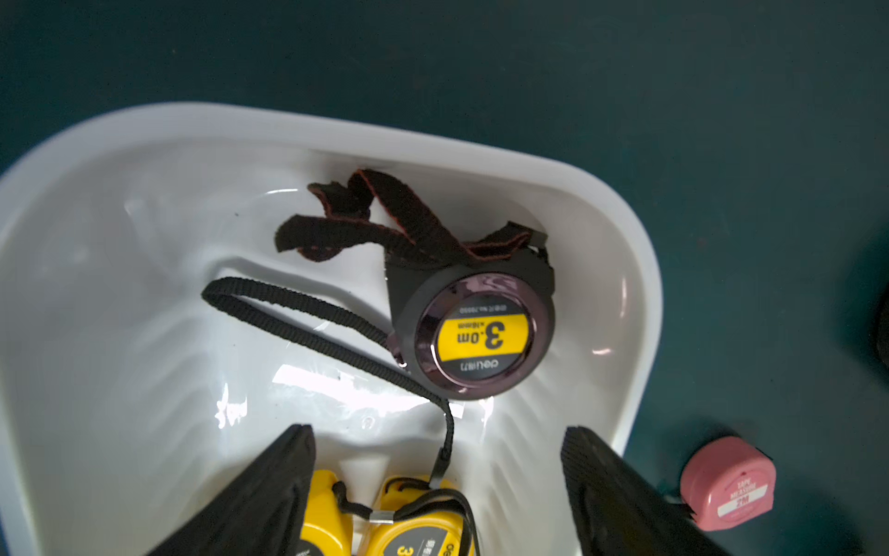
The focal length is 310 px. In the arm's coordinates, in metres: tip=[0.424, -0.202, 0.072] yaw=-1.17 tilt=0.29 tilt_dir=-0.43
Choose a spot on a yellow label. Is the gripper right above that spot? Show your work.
Yellow label: pixel (483, 337)
Spot straight below the gripper: (427, 396)
Offset right in the image: about 0.020 m
Offset up in the image: about 0.023 m
Image right, in the arm's axes = (cos(yaw), sin(yaw)) = (cos(-1.17), sin(-1.17)) = (0.390, -0.921)
Image up, in the arm's axes = (-sin(yaw), cos(yaw)) = (0.921, 0.390)
Move = offset right * image right + offset up * image up = 0.020 * (0.390, -0.921) + 0.023 * (0.921, 0.390) = (0.029, -0.009) m
New position = tip + move = (0.424, -0.202) + (0.029, -0.009) = (0.453, -0.211) m
Length of the move = sqrt(0.029^2 + (-0.009)^2) = 0.030 m
Lined up (within 0.02 m)? 0.030 >= 0.02, so no
